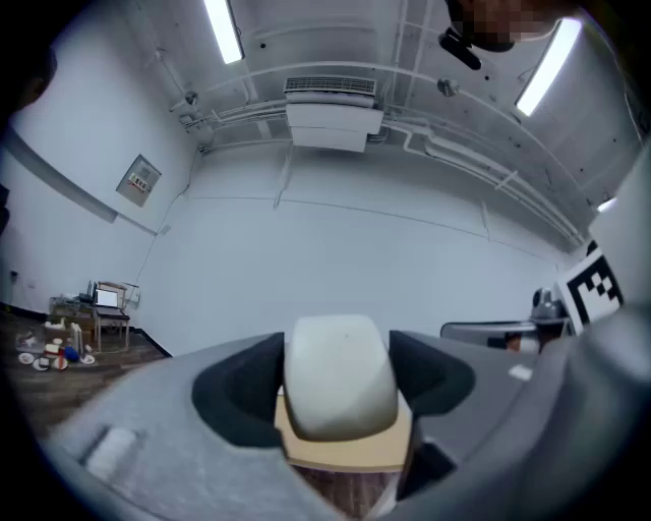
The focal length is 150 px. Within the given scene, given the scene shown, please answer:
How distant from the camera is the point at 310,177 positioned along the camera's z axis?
62.43 inches

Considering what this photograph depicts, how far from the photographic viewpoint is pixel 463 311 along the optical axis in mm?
1188

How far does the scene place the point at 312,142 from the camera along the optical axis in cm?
142.7

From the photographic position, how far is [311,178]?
1.58m

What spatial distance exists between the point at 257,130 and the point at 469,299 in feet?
10.49

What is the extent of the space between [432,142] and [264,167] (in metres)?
1.89

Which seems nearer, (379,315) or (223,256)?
(379,315)

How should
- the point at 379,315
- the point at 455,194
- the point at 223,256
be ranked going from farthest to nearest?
the point at 455,194
the point at 223,256
the point at 379,315

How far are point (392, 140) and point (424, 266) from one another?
164.0 centimetres

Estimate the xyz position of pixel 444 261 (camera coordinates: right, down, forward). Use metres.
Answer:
(1.141, 0.015, 1.325)

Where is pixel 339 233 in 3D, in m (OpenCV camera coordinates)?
(0.091, -0.241, 1.402)

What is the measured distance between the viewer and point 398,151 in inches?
67.70

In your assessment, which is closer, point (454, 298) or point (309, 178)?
point (454, 298)

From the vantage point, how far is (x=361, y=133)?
125.0 cm

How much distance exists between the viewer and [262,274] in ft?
4.30

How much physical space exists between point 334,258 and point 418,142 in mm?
1557

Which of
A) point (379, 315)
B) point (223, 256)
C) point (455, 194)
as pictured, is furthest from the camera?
point (455, 194)

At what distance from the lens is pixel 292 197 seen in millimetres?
1514

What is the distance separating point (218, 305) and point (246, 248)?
0.61m

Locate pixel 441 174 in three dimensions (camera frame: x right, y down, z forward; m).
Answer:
(1.505, -1.140, 1.629)

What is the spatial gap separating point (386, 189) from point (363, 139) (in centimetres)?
57.5

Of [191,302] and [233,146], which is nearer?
[191,302]

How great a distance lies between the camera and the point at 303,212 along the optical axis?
57.76 inches
